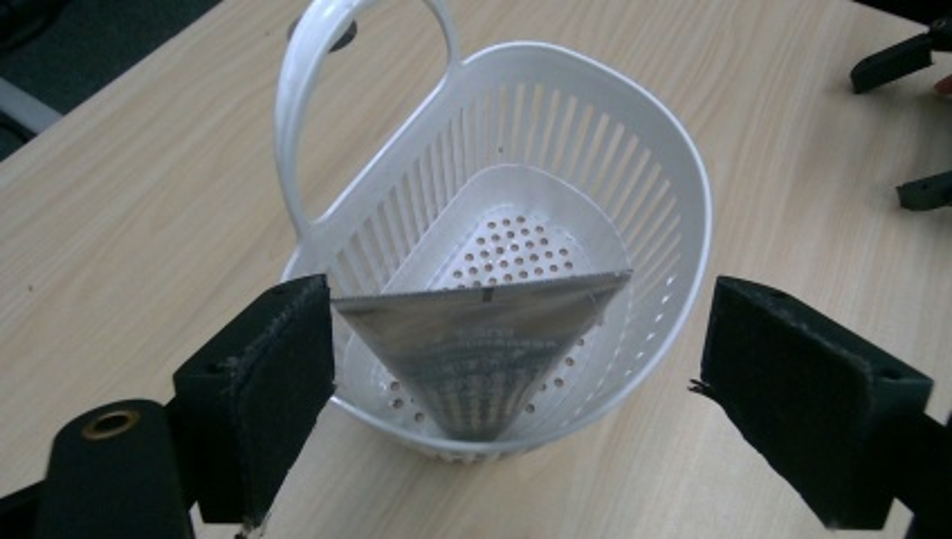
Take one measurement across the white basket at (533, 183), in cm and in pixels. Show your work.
Physical size ≈ 13.2 cm
Edges: (297, 231), (708, 231)
Apparent size = 708 - 297 = 411 px
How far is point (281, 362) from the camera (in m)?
0.076
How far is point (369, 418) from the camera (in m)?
0.130
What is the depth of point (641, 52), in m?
0.345
